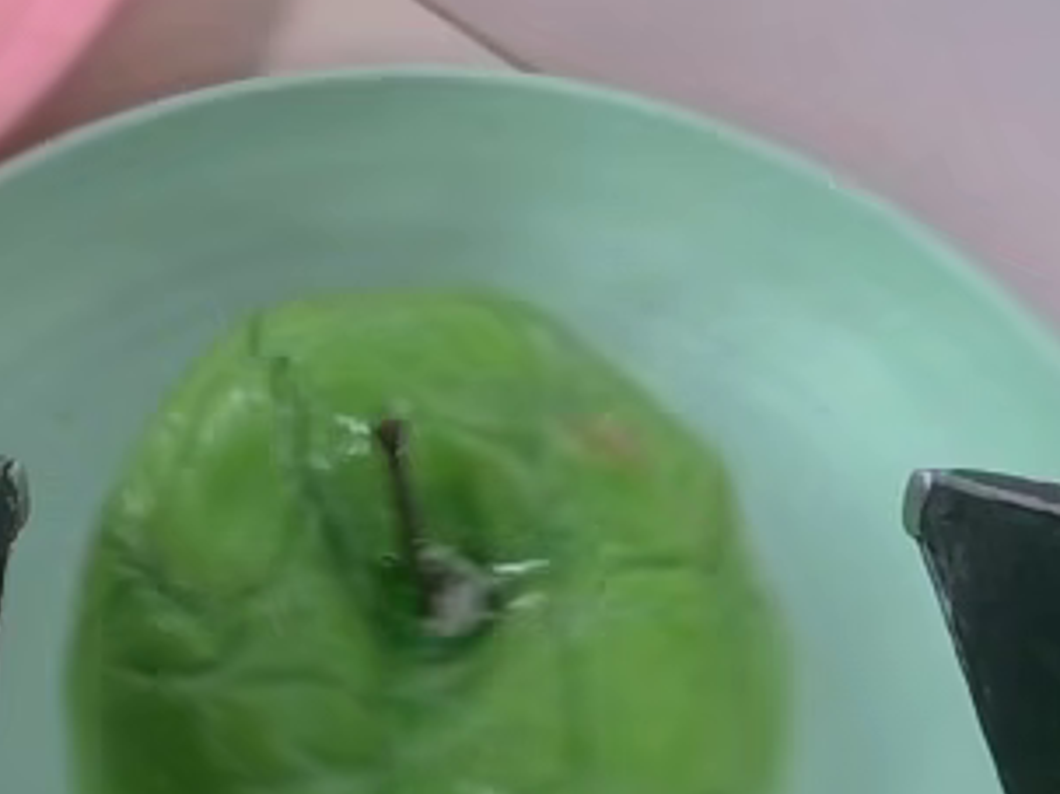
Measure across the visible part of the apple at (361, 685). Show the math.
Real size ≈ 5.7 cm
Edge pixels: (68, 685), (785, 685)
Size in pixels = 785 - 68 = 717 px
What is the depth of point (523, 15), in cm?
22.6
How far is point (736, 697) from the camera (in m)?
0.105
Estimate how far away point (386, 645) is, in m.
0.102
